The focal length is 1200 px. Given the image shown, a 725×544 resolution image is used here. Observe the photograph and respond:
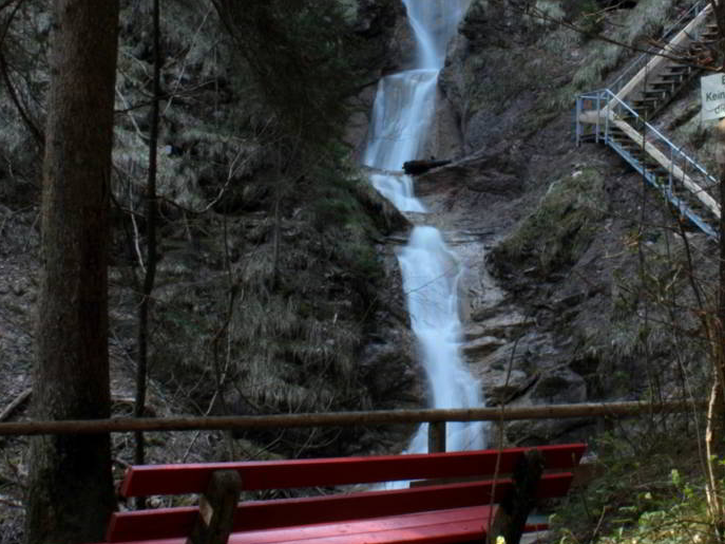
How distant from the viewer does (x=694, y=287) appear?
4.23 meters

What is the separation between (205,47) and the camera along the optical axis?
16820 mm

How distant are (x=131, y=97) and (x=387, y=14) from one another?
10.3 m

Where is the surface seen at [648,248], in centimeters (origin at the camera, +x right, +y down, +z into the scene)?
(300, -24, 1238)

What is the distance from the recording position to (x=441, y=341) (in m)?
16.6

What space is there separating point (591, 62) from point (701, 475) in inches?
675

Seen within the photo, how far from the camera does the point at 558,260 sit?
17.5m

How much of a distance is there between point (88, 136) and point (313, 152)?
3.86 meters

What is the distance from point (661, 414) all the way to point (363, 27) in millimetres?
19172

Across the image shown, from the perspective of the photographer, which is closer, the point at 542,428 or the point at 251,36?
the point at 251,36

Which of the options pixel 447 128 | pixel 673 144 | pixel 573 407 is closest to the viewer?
pixel 573 407

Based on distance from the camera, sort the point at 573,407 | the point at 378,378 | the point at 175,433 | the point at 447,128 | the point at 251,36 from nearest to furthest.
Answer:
the point at 573,407 < the point at 251,36 < the point at 175,433 < the point at 378,378 < the point at 447,128

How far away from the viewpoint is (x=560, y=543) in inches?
194

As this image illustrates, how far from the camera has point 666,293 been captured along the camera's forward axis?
16.8 feet

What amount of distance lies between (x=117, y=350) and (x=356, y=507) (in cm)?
822

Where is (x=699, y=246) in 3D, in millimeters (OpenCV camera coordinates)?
(4484, -331, 15667)

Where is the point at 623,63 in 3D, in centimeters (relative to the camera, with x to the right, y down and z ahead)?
(478, -381, 2151)

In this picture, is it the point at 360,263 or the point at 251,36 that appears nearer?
the point at 251,36

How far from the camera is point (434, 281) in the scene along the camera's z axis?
1786 cm

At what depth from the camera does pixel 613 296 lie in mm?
14594

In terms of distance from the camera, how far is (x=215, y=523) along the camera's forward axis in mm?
4429

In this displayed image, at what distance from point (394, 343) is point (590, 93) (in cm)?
684

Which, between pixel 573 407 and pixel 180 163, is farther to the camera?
pixel 180 163
